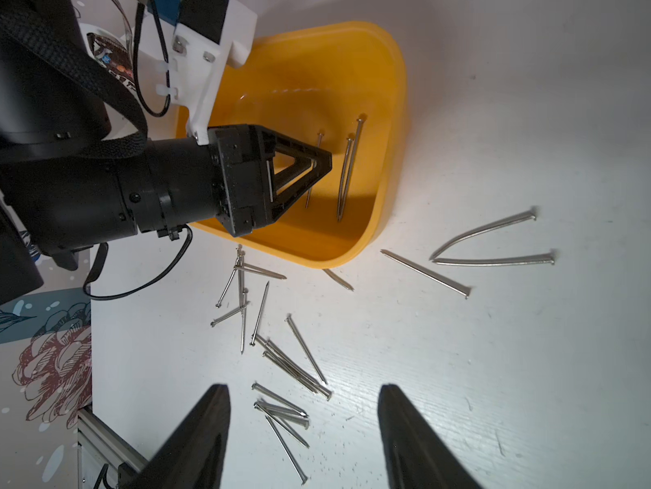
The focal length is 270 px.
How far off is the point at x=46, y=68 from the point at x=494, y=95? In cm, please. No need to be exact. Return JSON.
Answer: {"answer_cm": 26}
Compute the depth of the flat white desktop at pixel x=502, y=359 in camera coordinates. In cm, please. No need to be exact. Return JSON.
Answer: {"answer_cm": 21}
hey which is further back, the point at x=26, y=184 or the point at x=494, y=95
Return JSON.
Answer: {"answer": "point at x=494, y=95"}
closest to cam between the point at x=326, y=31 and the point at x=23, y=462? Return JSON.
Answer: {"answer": "point at x=326, y=31"}
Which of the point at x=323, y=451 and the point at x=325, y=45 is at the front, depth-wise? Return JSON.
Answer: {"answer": "point at x=325, y=45"}
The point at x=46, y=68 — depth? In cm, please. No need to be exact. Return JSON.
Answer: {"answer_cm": 10}
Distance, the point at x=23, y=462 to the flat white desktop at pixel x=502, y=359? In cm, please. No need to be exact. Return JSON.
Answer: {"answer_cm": 88}
